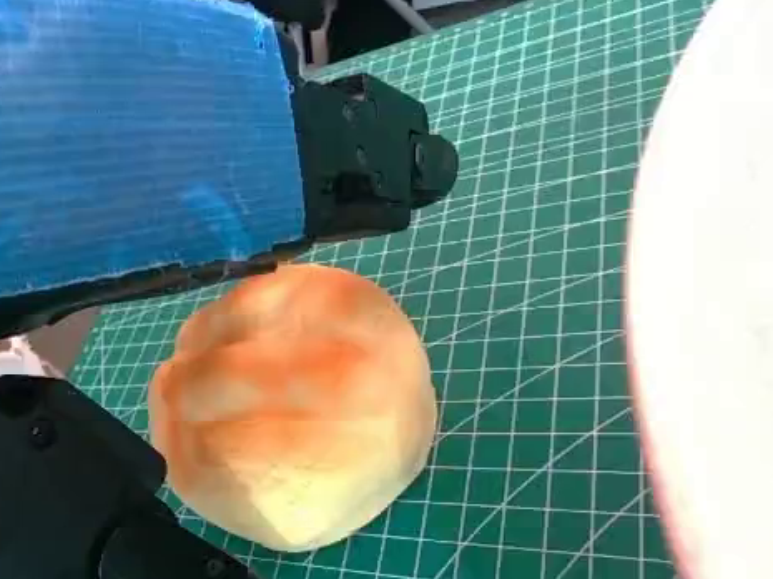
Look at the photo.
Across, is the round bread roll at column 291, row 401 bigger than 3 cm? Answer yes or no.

Yes

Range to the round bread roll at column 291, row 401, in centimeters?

About 14.6 cm

